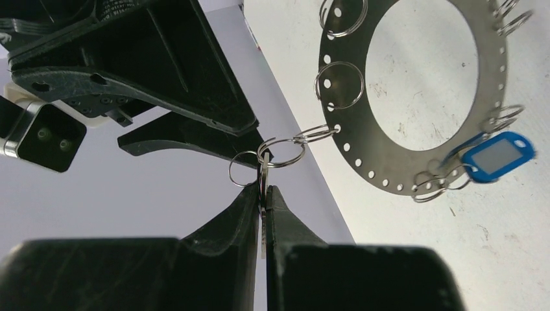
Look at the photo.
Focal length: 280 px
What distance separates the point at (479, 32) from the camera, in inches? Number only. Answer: 9.8
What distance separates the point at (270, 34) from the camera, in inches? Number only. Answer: 28.6
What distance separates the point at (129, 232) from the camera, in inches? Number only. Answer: 26.2
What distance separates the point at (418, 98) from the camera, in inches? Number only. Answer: 13.5
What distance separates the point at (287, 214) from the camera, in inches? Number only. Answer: 4.0
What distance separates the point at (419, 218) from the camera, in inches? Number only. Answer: 16.6
